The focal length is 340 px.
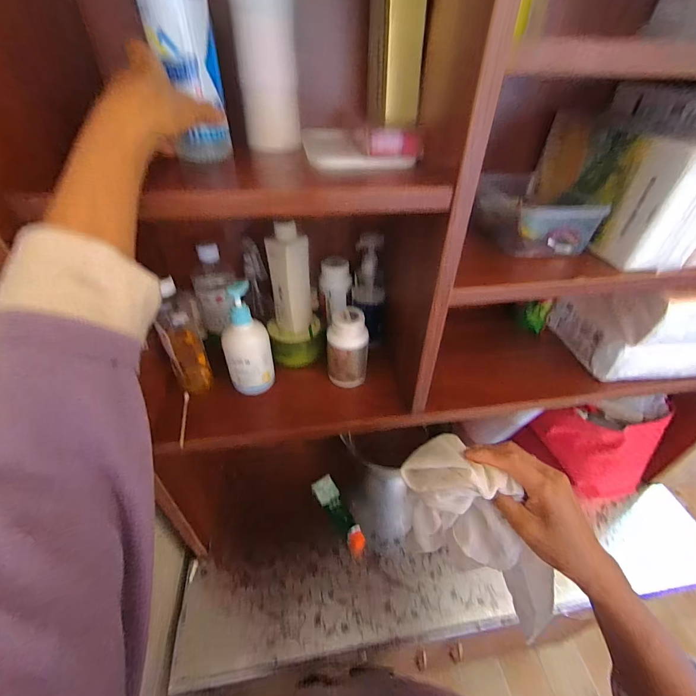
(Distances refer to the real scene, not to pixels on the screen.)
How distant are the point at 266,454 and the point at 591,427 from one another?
0.71 m

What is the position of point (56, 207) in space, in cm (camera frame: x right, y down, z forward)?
(-17.6, -8.5, 20.5)

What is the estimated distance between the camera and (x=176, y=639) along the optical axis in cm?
55.2

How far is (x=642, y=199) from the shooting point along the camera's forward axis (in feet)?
1.27

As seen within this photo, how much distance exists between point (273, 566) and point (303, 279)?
53.4 cm

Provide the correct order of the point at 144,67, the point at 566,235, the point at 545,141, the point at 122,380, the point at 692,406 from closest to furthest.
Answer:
1. the point at 122,380
2. the point at 144,67
3. the point at 566,235
4. the point at 545,141
5. the point at 692,406

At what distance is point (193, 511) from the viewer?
64.4 cm

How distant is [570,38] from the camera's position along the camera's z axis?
50.4 centimetres

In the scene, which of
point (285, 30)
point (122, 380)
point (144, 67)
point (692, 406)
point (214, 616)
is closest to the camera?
point (122, 380)

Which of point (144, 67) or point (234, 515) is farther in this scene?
point (234, 515)

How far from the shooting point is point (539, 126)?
512 millimetres

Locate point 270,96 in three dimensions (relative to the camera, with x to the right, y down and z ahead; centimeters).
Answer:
(-8.8, -28.5, 38.4)

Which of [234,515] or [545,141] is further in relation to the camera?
[234,515]

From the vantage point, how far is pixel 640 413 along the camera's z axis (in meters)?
0.69

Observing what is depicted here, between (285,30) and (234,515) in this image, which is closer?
(285,30)

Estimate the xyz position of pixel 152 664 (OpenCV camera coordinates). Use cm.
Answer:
(-30.1, 48.6, 52.1)

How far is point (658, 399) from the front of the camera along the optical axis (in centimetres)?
67.6

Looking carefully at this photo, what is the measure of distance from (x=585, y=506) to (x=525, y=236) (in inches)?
24.32

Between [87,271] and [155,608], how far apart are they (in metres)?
0.60

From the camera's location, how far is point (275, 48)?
14.29 inches

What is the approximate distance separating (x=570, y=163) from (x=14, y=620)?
678mm

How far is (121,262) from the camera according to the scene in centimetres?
21.1

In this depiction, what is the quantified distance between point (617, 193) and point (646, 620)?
1.469 ft
